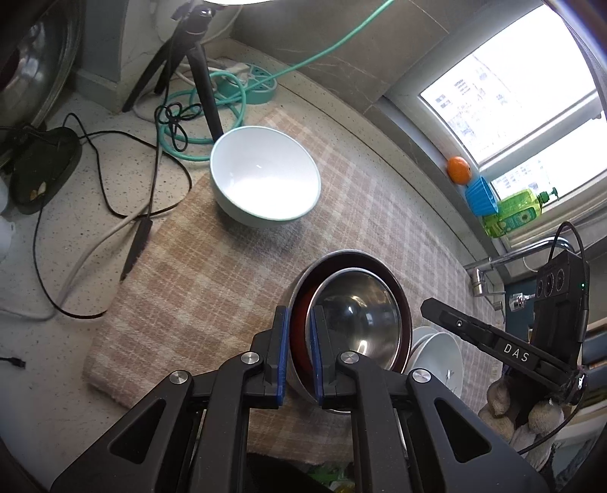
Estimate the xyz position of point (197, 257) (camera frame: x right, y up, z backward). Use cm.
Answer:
(-9.6, -0.5, -20.8)

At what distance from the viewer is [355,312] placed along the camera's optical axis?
0.579 feet

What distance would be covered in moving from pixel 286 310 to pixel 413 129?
21.86 inches

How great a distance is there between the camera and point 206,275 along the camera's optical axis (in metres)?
0.207

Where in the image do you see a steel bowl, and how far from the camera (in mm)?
(360, 322), 177 mm

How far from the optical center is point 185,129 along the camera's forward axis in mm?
274

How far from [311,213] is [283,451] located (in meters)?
0.283

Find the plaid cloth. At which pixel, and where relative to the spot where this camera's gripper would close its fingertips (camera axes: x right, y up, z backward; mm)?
[197,288], offset (-94, 1, -69)

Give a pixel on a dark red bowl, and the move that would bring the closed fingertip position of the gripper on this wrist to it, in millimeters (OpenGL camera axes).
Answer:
(303, 299), offset (3, 1, -35)

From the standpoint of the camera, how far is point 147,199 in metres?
0.215

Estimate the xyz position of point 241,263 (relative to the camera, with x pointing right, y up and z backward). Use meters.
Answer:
(-0.057, -0.011, -0.228)

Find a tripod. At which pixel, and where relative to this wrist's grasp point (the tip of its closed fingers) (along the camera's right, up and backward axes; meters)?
[197,71], offset (-0.109, 0.227, -0.046)

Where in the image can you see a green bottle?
(516, 212)

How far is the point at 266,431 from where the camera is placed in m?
0.182

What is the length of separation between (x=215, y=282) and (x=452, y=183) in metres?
0.569

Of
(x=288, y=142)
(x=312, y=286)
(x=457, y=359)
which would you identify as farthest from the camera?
(x=457, y=359)

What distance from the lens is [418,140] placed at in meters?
0.450

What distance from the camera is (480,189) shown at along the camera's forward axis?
454 mm

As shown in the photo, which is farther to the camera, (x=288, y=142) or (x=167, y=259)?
(x=288, y=142)

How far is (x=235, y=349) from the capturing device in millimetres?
198

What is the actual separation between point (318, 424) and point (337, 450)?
5.3cm
